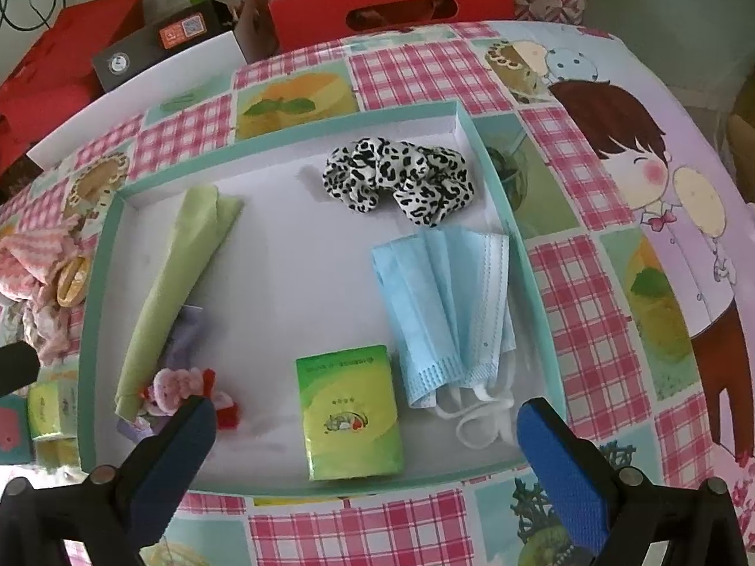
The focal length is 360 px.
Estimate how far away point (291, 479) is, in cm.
17.6
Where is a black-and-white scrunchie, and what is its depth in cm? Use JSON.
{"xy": [426, 179], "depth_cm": 20.0}
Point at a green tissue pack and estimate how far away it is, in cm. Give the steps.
Pixel: (345, 388)
Opposite edges: (303, 420), (396, 408)
Size in the image = √((396 - 303)² + (420 - 408)²) = 94 px
True size ≈ 4.5 cm
Depth = focal length · true size / size in the image = 360 · 4.5 / 94 = 17.2 cm
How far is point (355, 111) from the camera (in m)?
0.276
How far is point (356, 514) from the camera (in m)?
0.166
